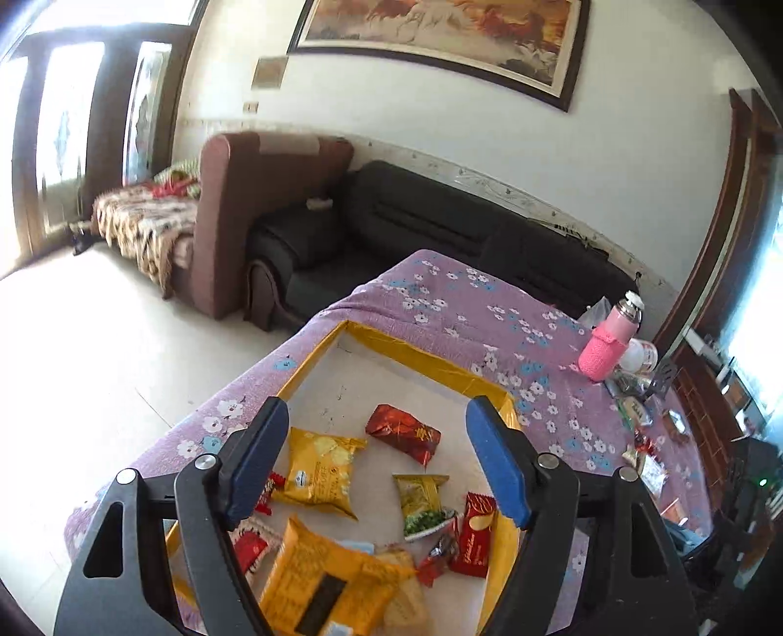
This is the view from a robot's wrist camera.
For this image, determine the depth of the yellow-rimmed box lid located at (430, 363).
14 in from the camera.

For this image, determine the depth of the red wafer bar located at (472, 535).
8 in from the camera.

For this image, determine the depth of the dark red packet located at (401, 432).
10 in from the camera.

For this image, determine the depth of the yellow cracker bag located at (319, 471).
8 in from the camera.

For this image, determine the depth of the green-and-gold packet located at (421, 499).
9 in from the camera.

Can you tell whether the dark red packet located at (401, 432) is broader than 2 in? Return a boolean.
false

